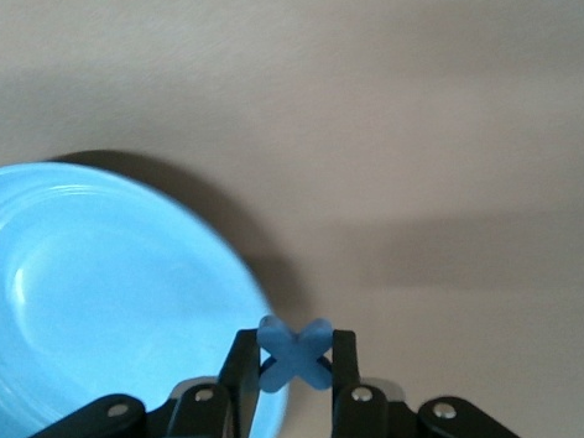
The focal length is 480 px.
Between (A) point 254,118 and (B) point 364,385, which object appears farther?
(A) point 254,118

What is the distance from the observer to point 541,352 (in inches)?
8.89

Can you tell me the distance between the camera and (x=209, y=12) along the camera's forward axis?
0.658 feet

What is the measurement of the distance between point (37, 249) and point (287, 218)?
0.135m

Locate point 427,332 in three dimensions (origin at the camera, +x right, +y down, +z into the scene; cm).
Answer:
(6.7, 5.5, 23.4)

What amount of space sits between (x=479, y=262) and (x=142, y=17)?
185 mm

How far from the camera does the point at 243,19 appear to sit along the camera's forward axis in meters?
0.198

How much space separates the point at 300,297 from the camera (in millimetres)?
240

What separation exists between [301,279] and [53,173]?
0.123 metres

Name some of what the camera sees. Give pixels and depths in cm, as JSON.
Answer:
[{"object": "blue X-shaped letter", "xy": [295, 353], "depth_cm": 15.5}]

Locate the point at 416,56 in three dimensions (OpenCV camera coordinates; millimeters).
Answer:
(51, -66, 189)

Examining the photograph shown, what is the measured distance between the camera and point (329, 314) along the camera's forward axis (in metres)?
0.241

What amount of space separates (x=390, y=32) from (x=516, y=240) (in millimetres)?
107

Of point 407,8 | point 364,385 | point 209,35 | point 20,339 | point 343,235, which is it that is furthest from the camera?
point 20,339

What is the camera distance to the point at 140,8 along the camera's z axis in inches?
8.10

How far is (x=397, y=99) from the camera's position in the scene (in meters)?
0.197

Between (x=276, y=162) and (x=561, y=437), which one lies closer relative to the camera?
(x=276, y=162)

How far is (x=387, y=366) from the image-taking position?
0.246 metres
